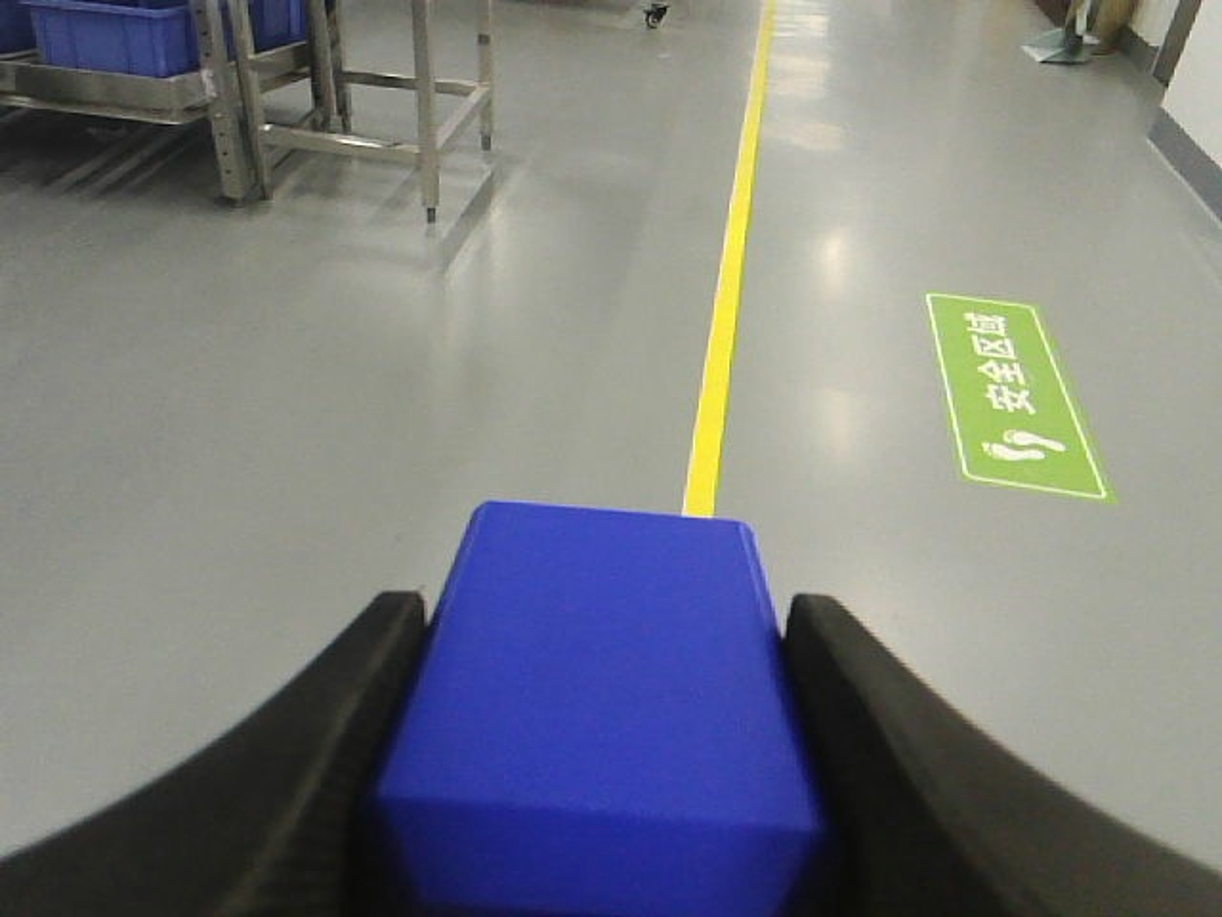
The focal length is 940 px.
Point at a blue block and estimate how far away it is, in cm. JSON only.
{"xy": [596, 755], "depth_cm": 10.9}
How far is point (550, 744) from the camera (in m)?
0.112
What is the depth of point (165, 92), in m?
2.256
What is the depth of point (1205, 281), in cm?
257.6
